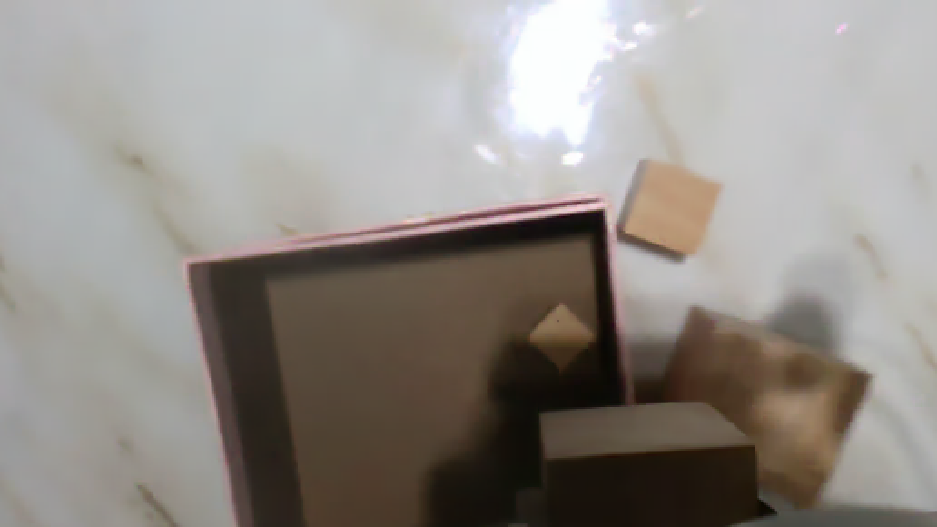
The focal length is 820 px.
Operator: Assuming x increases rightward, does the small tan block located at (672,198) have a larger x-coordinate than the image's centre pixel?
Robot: yes
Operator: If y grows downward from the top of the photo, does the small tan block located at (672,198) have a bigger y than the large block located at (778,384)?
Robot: no
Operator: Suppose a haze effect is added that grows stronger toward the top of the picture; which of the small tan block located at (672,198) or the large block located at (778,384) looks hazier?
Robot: the small tan block
